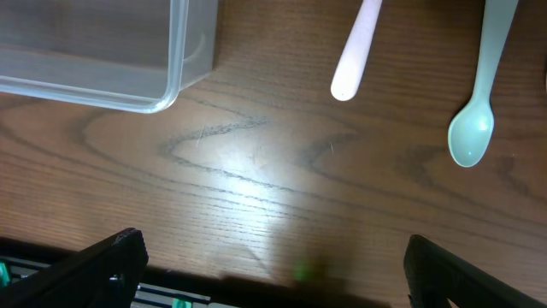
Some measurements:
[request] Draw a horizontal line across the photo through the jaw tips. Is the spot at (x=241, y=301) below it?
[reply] yes
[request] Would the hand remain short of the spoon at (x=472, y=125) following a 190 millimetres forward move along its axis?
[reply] no
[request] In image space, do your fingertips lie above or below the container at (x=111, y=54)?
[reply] below
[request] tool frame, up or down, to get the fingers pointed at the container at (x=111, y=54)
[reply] up
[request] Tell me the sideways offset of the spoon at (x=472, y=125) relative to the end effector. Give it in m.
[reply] right 0.163 metres
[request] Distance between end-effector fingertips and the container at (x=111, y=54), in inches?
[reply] roughly 9.5 inches
